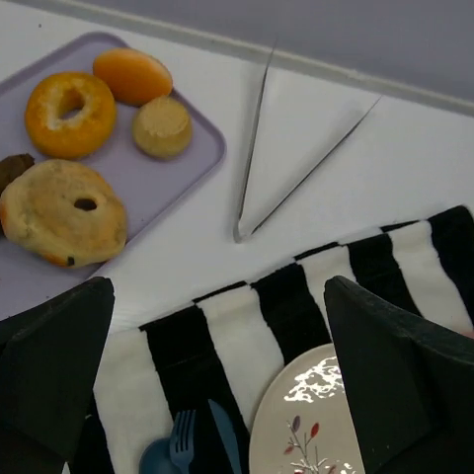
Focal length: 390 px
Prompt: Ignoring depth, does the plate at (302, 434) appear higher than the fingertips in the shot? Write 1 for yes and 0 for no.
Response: 0

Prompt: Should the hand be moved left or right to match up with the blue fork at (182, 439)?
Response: left

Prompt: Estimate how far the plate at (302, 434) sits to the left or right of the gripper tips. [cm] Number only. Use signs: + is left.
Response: -7.1

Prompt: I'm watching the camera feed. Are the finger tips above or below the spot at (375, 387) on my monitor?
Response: above

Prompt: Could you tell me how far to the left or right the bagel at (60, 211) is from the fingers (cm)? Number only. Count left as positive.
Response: 14.2

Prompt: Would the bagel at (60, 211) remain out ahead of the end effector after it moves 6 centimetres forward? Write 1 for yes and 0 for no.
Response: 1

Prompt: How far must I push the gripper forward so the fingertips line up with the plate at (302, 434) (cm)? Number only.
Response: 0.6

